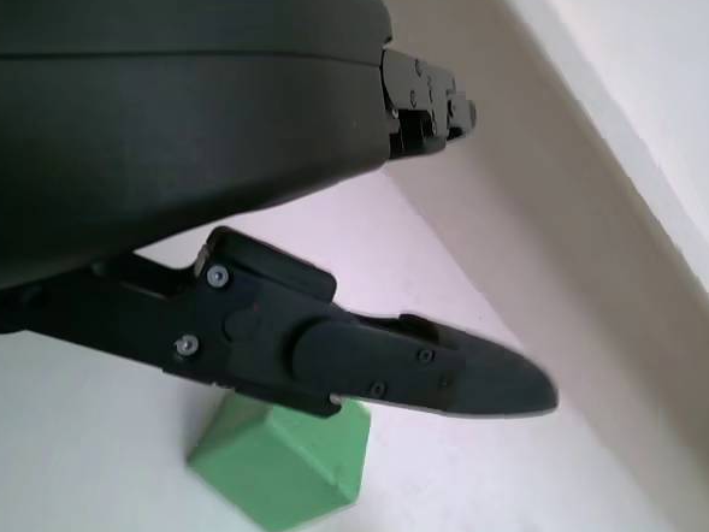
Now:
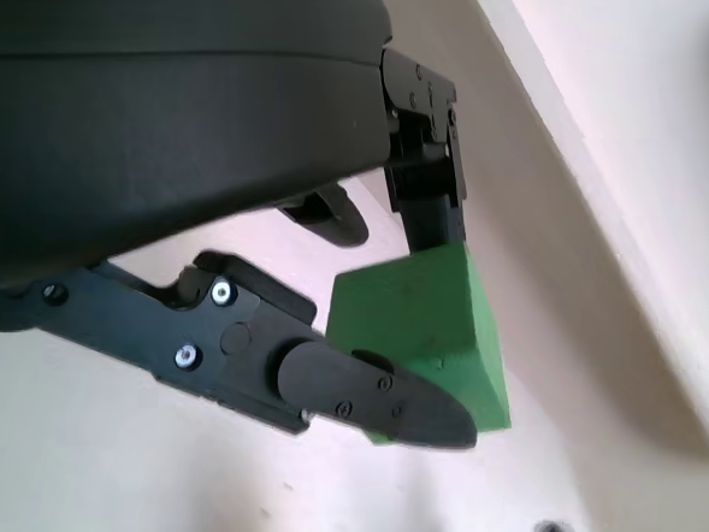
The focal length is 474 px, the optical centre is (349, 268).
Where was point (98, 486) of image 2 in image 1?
[235, 531]
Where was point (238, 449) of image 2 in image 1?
[359, 513]
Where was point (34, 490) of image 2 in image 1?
[181, 525]
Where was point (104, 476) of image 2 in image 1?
[240, 521]
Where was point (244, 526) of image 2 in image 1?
out of view
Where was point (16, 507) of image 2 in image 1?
out of view
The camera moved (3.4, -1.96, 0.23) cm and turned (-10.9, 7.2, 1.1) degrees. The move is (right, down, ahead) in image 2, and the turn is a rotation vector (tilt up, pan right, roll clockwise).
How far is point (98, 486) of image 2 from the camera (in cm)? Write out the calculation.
In image 1: (235, 531)
Lens distortion: small
Corrected for the turn = (235, 531) rotated by (10.9, -7.2, -1.1) degrees = (186, 433)
Parallax in x = 186 − 98 = 88 px
Pixels from centre = 186 − 349 = -163 px
Depth = (focal length × move right − pixels from centre × move ahead) / parallax = (474 × 3.4 − (-163) × 0.23) / 88 = (1611.6 − (-37.49)) / 88 = 1649.09 / 88 = 18.7 cm
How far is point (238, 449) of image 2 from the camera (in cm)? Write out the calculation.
In image 1: (359, 513)
Lens distortion: small
Corrected for the turn = (359, 513) rotated by (10.9, -7.2, -1.1) degrees = (304, 409)
Parallax in x = 304 − 238 = 66 px
Pixels from centre = 304 − 349 = -45 px
Depth = (focal length × move right − pixels from centre × move ahead) / parallax = (474 × 3.4 − (-45) × 0.23) / 66 = (1611.6 − (-10.35)) / 66 = 1621.95 / 66 = 24.6 cm
